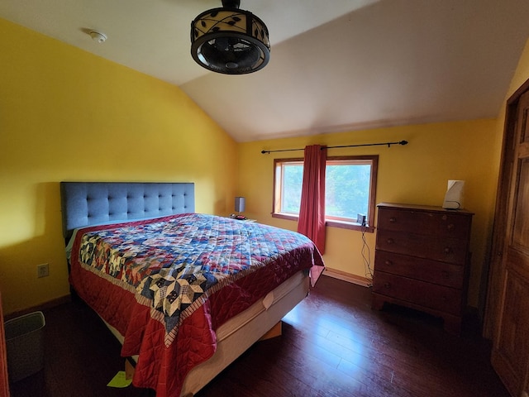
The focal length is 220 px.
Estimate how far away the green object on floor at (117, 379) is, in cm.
142.0
